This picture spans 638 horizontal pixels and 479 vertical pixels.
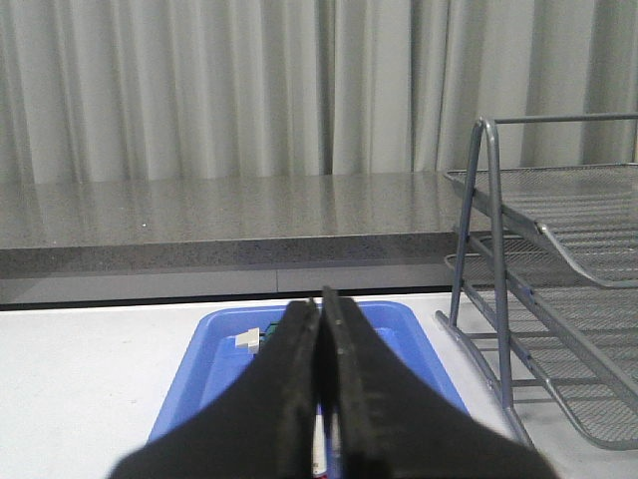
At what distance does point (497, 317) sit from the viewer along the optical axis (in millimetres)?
442

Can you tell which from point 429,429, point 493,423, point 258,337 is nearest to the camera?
point 429,429

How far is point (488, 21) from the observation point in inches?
48.83

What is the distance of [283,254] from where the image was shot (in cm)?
72.6

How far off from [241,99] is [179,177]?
26.6cm

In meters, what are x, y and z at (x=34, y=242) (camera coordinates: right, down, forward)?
(-0.424, 0.038, 0.732)

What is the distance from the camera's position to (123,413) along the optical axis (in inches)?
18.95

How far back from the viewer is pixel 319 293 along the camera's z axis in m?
0.752

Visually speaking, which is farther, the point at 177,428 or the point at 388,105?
the point at 388,105

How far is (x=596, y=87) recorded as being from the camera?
125.2 centimetres

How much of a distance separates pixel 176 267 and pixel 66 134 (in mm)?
766

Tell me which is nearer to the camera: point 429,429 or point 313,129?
point 429,429

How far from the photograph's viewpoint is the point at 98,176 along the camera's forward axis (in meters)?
1.261

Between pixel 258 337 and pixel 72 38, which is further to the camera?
pixel 72 38

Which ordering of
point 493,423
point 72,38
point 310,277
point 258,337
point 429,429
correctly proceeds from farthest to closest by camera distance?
point 72,38 > point 310,277 > point 258,337 > point 493,423 > point 429,429

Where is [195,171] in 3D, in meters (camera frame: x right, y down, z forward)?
(-0.321, -0.120, 1.269)

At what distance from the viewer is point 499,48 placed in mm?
1238

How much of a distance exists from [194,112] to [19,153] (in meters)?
0.482

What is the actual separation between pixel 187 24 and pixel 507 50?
78.5 centimetres

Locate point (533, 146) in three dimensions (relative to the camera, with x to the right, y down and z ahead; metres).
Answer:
(0.571, -0.190, 1.313)

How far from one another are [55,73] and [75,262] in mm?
747

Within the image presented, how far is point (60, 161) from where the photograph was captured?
50.39 inches

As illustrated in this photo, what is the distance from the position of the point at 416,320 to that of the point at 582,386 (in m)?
0.181
